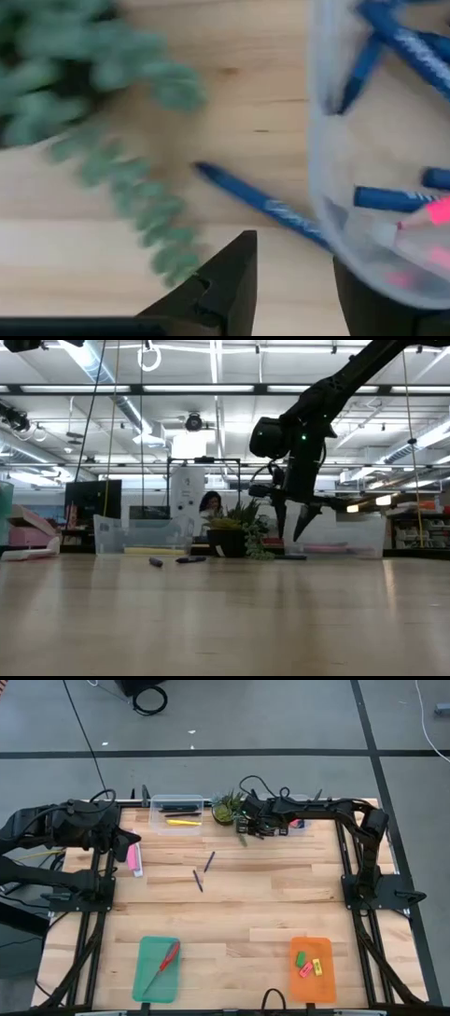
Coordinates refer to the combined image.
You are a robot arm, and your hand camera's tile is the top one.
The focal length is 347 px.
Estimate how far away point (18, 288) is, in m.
0.17
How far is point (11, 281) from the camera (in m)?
0.17
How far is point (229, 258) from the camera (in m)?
0.08
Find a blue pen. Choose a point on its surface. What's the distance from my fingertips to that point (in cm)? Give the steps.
Where the fingertips would meet: at (299, 243), depth ≈ 10.9 cm
Blue pen: at (253, 202), depth ≈ 14.8 cm
Ahead = object depth - fingertip depth = 14.8 - 10.9 = 3.9 cm
Right of the fingertips ≈ -1.6 cm
Down from the fingertips ≈ -1.1 cm
Distance = sqrt(ahead^2 + right^2 + down^2) = sqrt(3.9^2 + (-1.6)^2 + (-1.1)^2) = 4.4 cm
